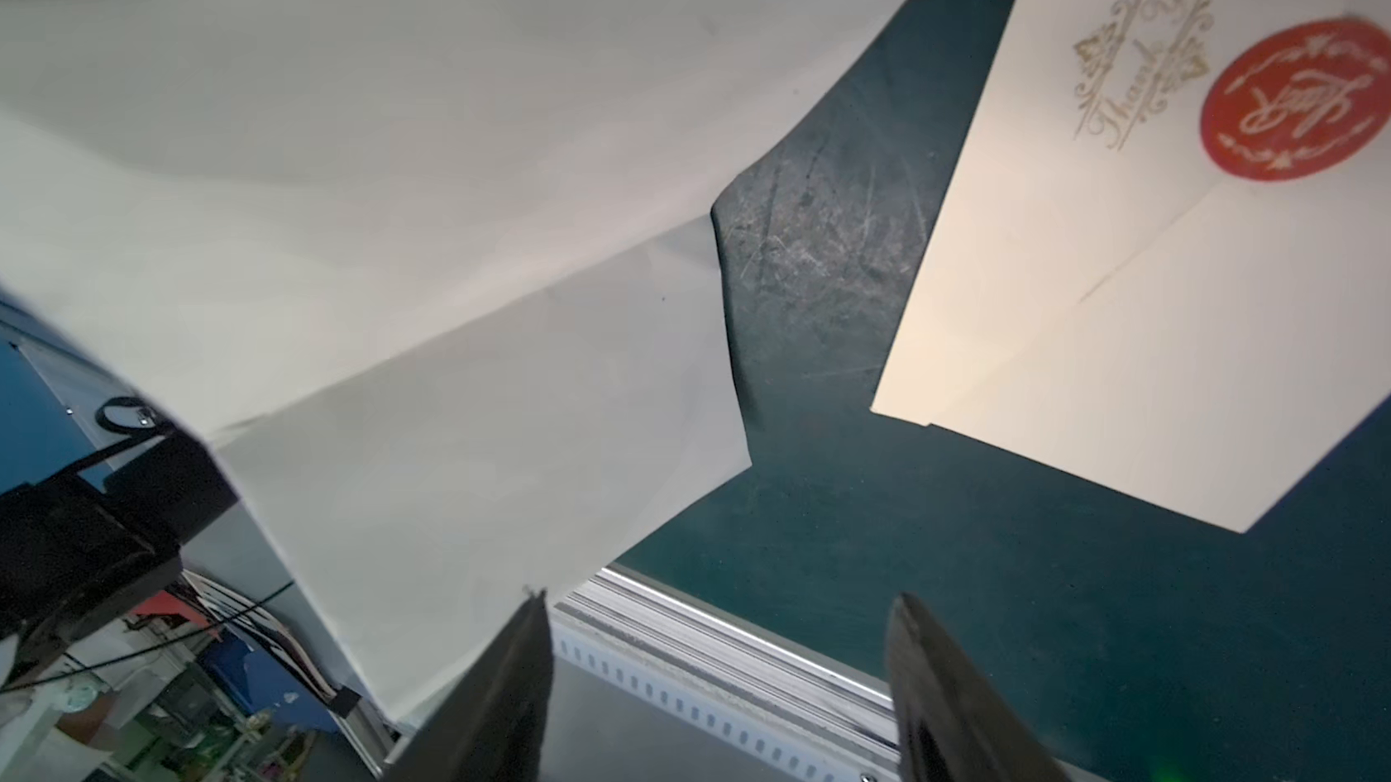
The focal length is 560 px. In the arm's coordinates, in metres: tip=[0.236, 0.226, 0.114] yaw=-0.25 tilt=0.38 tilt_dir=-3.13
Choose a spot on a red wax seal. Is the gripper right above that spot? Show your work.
Red wax seal: at (1305, 95)
Where the gripper would land: (833, 314)
Offset right in the picture ≈ 0.088 m
Offset up in the picture ≈ 0.070 m
Picture right, in the arm's axes = (cos(yaw), sin(yaw)) = (cos(-0.25), sin(-0.25)) = (0.969, -0.247)
Picture up, in the arm's axes = (-sin(yaw), cos(yaw)) = (0.247, 0.969)
Move = offset right × picture right + offset up × picture up = 0.088 × (0.969, -0.247) + 0.070 × (0.247, 0.969) = (0.103, 0.046) m
Goal = tip + move = (0.236, 0.226) + (0.103, 0.046) = (0.339, 0.272) m
Length of the move = √(0.103² + 0.046²) = 0.113 m
Lined up (within 0.02 m)? 0.113 ≥ 0.02, so no
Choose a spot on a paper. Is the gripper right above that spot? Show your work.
Paper: at (1195, 384)
Where the gripper would land: (833, 314)
Offset right in the picture ≈ 0.097 m
Offset up in the picture ≈ 0.001 m
Picture right, in the arm's axes = (cos(yaw), sin(yaw)) = (cos(-0.25), sin(-0.25)) = (0.969, -0.247)
Picture up, in the arm's axes = (-sin(yaw), cos(yaw)) = (0.247, 0.969)
Move = offset right × picture right + offset up × picture up = 0.097 × (0.969, -0.247) + 0.001 × (0.247, 0.969) = (0.094, -0.023) m
Goal = tip + move = (0.236, 0.226) + (0.094, -0.023) = (0.330, 0.203) m
Length of the move = √(0.094² + (-0.023)²) = 0.097 m
Lined up (within 0.02 m)? 0.097 ≥ 0.02, so no
